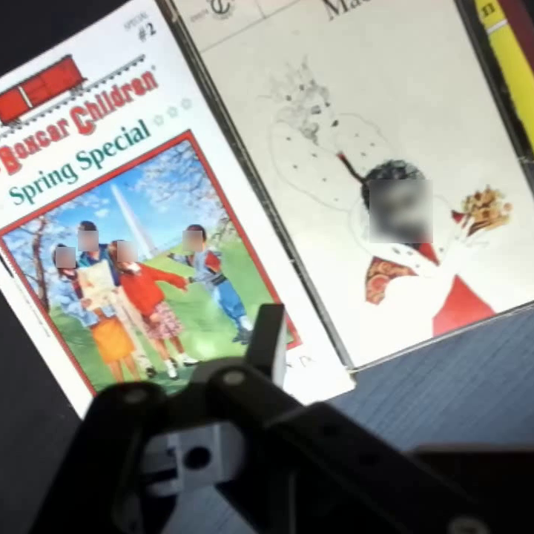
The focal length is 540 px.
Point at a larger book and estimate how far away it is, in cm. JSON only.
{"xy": [187, 164], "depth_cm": 24.9}
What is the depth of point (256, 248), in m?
0.256
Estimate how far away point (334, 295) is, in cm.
26.0
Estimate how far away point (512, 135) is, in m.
0.240
